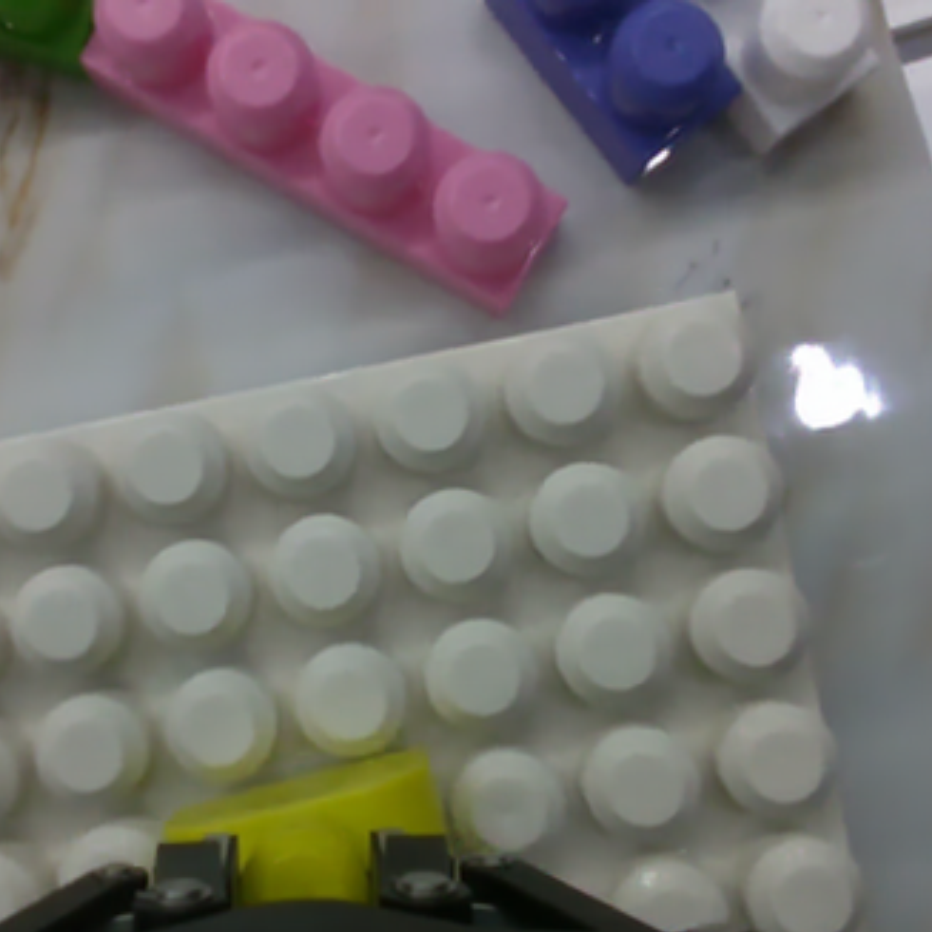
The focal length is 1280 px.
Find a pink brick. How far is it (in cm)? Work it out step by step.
Location: (446, 200)
Opposite edges: (284, 188), (349, 75)
Span in pixels = sqrt((349 - 284)^2 + (188 - 75)^2) = 130 px
Actual span: about 3.2 cm
Depth = focal length * actual span / span in pixels = 1280 * 3.2 / 130 = 31.5 cm
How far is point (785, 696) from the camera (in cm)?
29.9
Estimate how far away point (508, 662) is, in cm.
29.8
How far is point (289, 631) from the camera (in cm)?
31.1
